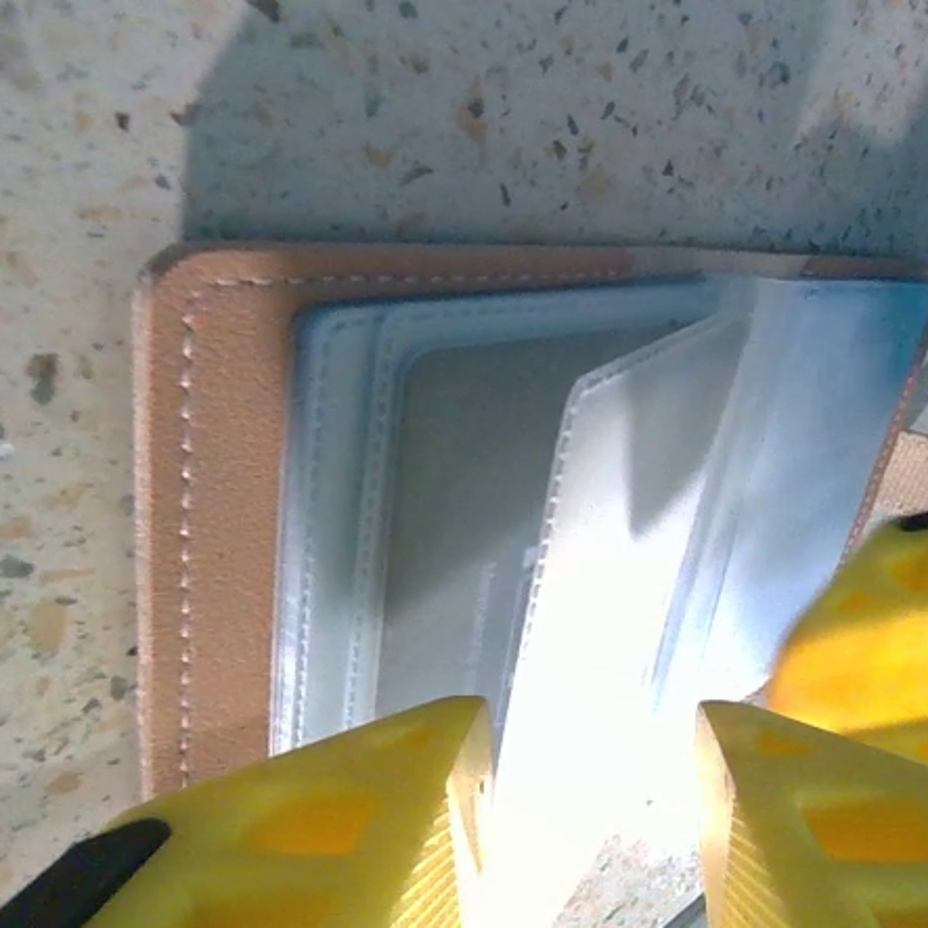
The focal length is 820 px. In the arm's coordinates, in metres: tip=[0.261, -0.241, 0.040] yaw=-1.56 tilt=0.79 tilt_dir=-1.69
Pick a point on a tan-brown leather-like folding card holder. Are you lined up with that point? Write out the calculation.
Tan-brown leather-like folding card holder: pixel (218, 308)
Going straight down, the gripper lands at: (478, 647)
Error right in the image ≈ -0.020 m
Error up in the image ≈ 0.052 m
Image right, in the arm's axes = (cos(yaw), sin(yaw)) = (cos(-1.56), sin(-1.56)) = (0.011, -1.000)
Image up, in the arm's axes = (-sin(yaw), cos(yaw)) = (1.000, 0.011)
Move = error right × image right + error up × image up = -0.020 × (0.011, -1.000) + 0.052 × (1.000, 0.011) = (0.052, 0.021) m
Target = tip + move = (0.261, -0.241) + (0.052, 0.021) = (0.313, -0.220) m
Distance to move = √(0.052² + 0.021²) = 0.056 m
Lined up (within 0.02 m)? 0.056 ≥ 0.02, so no
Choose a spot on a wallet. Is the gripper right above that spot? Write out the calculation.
Wallet: pixel (554, 484)
Going straight down, the gripper lands at: (478, 647)
Error right in the image ≈ 0.014 m
Error up in the image ≈ 0.019 m
Image right, in the arm's axes = (cos(yaw), sin(yaw)) = (cos(-1.56), sin(-1.56)) = (0.011, -1.000)
Image up, in the arm's axes = (-sin(yaw), cos(yaw)) = (1.000, 0.011)
Move = error right × image right + error up × image up = 0.014 × (0.011, -1.000) + 0.019 × (1.000, 0.011) = (0.019, -0.014) m
Target = tip + move = (0.261, -0.241) + (0.019, -0.014) = (0.280, -0.255) m
Distance to move = √(0.019² + (-0.014)²) = 0.024 m
Lined up (within 0.02 m)? 0.024 ≥ 0.02, so no
